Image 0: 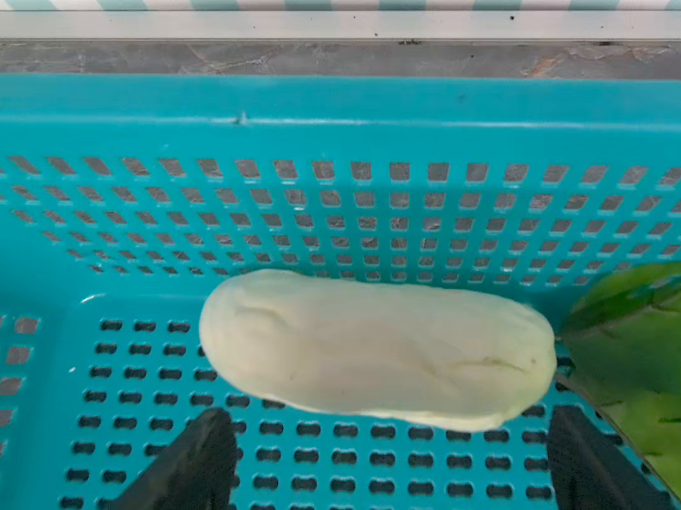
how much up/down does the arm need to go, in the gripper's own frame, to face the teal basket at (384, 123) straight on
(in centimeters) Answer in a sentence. Shift 5.6 centimeters up to line up.
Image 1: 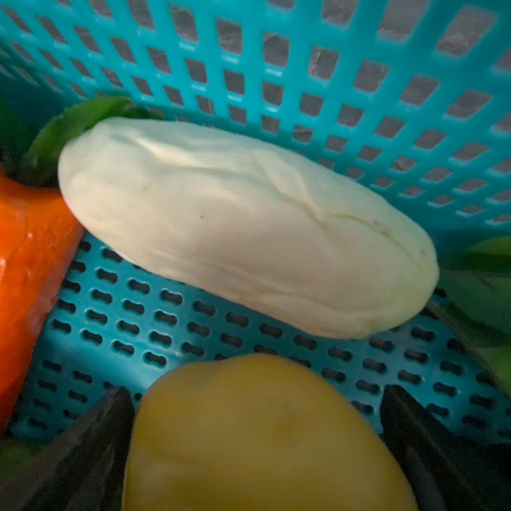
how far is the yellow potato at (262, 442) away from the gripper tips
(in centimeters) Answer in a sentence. It measures 2.7 centimeters.
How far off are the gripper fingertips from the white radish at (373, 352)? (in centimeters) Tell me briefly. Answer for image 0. 4.2 centimeters in a straight line.
